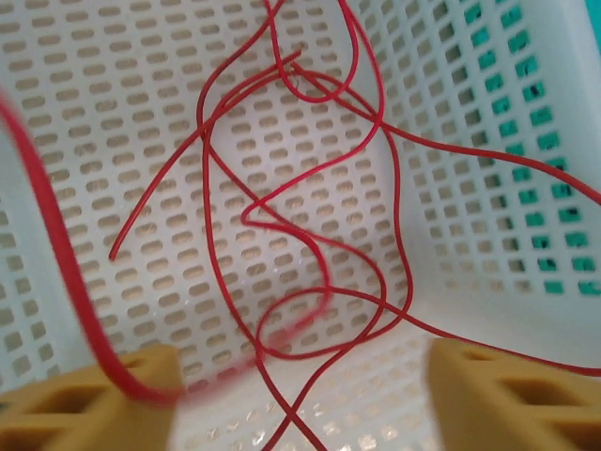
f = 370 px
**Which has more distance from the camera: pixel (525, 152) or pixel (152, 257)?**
Pixel (152, 257).

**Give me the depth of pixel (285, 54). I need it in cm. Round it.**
~21 cm.

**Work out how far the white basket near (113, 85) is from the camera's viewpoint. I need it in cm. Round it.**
~19 cm.

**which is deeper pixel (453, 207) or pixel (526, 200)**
Pixel (453, 207).

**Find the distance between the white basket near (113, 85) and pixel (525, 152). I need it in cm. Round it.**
~20 cm.

